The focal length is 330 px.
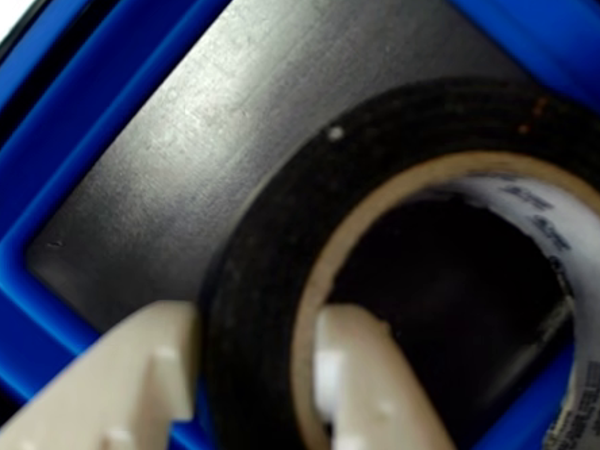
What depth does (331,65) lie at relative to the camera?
15.0 centimetres

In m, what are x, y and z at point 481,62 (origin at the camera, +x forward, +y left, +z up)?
(0.154, -0.077, 0.069)

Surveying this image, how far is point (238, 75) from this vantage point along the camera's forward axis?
14.6 cm

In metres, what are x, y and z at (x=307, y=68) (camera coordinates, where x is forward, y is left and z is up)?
(0.149, -0.003, 0.068)

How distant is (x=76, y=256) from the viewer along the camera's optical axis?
14.5 cm

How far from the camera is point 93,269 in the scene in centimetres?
14.6

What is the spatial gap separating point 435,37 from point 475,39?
17 millimetres

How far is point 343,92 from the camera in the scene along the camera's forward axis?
0.497 feet

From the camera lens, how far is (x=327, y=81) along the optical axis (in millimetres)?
150

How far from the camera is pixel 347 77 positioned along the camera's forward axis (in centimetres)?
15.1

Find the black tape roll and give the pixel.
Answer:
(285, 237)

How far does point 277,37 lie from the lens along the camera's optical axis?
5.77 inches
